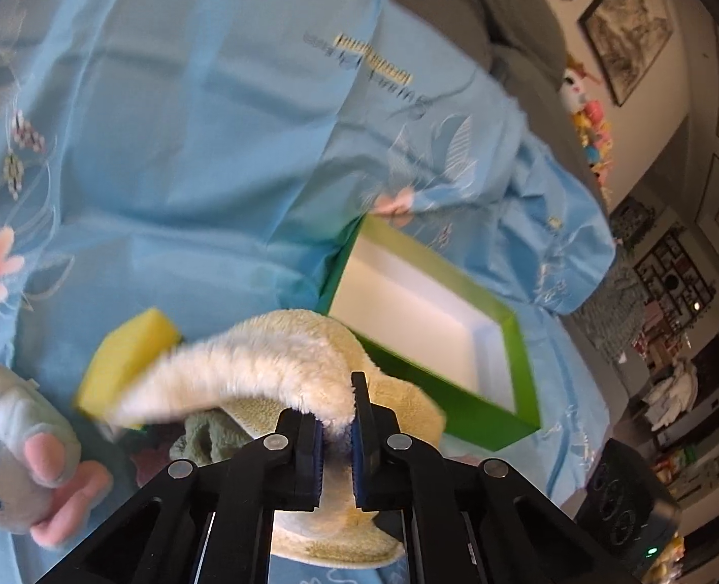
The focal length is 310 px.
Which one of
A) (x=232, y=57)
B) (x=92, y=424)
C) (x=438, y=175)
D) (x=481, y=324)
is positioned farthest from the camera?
(x=481, y=324)

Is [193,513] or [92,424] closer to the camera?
[193,513]

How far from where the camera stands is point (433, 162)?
0.370 m

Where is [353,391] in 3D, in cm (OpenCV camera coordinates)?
(-0.2, 3.4, 10.2)

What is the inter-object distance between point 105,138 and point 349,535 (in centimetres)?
36.2

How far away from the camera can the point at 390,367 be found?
25.0cm

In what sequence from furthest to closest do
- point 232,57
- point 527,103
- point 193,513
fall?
point 527,103, point 232,57, point 193,513

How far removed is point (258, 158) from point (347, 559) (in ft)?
1.075

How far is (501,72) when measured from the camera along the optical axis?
1.666 feet

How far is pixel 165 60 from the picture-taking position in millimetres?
182

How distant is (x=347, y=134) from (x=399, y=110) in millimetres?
79

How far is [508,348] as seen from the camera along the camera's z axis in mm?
409

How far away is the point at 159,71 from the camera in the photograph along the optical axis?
0.186 m

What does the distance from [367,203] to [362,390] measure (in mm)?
300

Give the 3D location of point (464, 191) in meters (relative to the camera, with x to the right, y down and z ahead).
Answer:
(0.147, -0.139, 0.403)

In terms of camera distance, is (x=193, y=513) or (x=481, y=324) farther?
(x=481, y=324)

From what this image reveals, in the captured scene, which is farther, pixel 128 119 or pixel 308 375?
pixel 128 119

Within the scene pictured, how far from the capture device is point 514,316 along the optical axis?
430 mm

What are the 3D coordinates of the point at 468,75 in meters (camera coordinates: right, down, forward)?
(0.156, -0.299, 0.338)

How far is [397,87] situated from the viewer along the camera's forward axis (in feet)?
0.992

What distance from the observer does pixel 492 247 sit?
579mm

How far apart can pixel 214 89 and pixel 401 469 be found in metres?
0.312

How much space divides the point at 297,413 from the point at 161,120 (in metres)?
0.286
